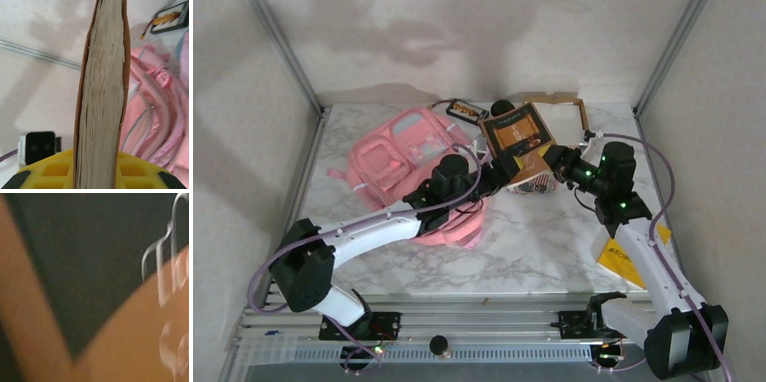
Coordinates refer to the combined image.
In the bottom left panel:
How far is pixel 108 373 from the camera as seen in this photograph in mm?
67

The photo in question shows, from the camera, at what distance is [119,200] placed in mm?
72

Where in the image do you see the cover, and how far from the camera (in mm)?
(136, 233), 75 mm

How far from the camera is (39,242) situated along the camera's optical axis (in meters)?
0.058

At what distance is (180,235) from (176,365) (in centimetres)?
3.0

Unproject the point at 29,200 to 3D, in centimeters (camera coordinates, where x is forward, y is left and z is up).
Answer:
(5.8, 1.0, 1.3)

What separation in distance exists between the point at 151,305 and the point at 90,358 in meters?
0.019

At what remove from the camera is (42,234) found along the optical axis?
2.32 inches

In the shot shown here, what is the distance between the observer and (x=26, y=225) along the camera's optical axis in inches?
2.25

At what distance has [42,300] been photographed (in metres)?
0.059

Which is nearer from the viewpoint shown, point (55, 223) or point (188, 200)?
point (55, 223)

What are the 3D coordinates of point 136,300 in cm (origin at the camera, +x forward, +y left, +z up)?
(7.4, -0.8, -0.2)

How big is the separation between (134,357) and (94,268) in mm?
19

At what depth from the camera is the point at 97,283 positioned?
0.220 ft

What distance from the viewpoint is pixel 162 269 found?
0.080 m

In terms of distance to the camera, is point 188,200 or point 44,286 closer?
point 44,286

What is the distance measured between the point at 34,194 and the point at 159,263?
0.109 feet
